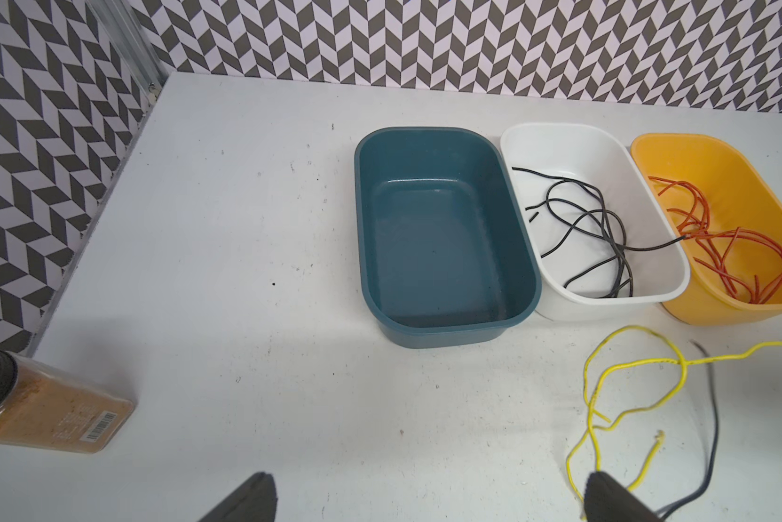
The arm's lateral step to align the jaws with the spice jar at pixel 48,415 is 9.7 in to the left.
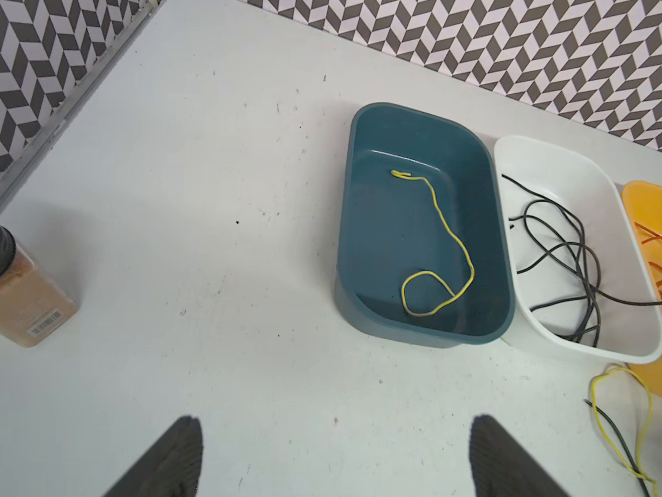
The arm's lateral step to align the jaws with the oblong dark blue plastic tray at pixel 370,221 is 2.3 in to the right.
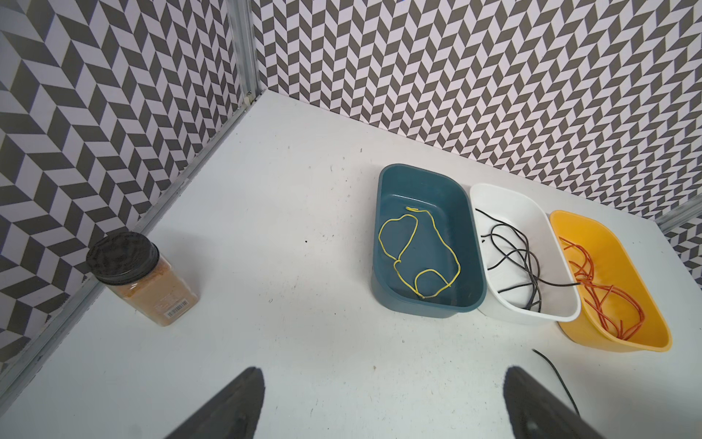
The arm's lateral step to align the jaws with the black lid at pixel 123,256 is 8.6 in to the left.
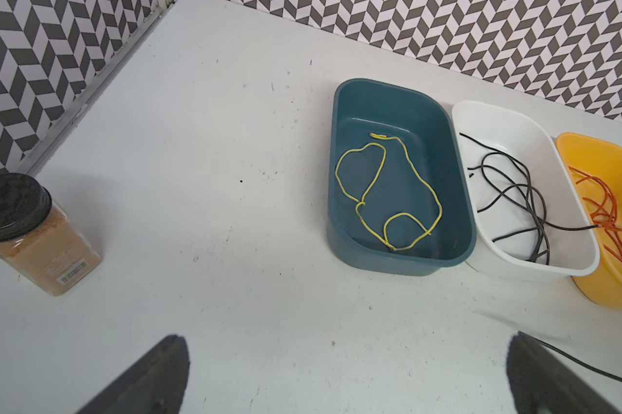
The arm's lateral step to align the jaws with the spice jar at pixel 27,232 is 8.3 in to the left.
